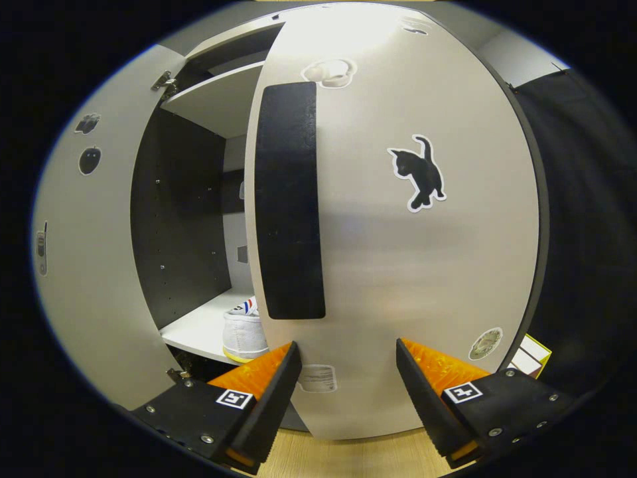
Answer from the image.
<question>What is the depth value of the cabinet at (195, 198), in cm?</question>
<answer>39.5 cm.</answer>
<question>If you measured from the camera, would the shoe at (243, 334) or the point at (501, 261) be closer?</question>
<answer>The point at (501, 261).</answer>
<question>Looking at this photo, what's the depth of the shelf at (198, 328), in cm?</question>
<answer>28.3 cm.</answer>
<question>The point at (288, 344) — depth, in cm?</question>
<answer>14.2 cm.</answer>
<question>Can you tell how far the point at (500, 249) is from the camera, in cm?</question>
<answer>12.2 cm.</answer>
